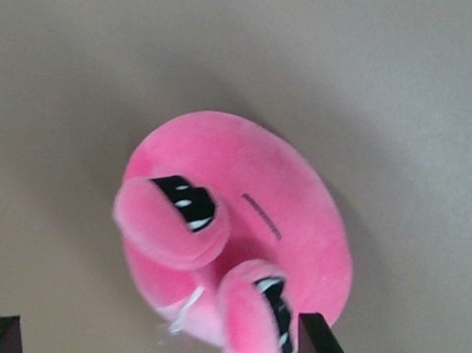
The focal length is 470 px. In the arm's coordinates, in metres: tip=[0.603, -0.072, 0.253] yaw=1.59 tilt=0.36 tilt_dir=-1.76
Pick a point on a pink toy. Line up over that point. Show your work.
Pink toy: at (229, 222)
Spot straight below the gripper: (237, 248)
Offset right in the picture ≈ -0.005 m
Offset up in the picture ≈ 0.014 m
Picture right, in the arm's axes = (cos(yaw), sin(yaw)) = (cos(1.59), sin(1.59)) = (-0.019, 1.000)
Picture up, in the arm's axes = (-sin(yaw), cos(yaw)) = (-1.000, -0.019)
Move = offset right × picture right + offset up × picture up = -0.005 × (-0.019, 1.000) + 0.014 × (-1.000, -0.019) = (-0.014, -0.005) m
Target = tip + move = (0.603, -0.072) + (-0.014, -0.005) = (0.589, -0.077) m
Length of the move = √((-0.014)² + (-0.005)²) = 0.015 m
Lined up to begin with (within 0.02 m)? 0.015 < 0.02, so yes
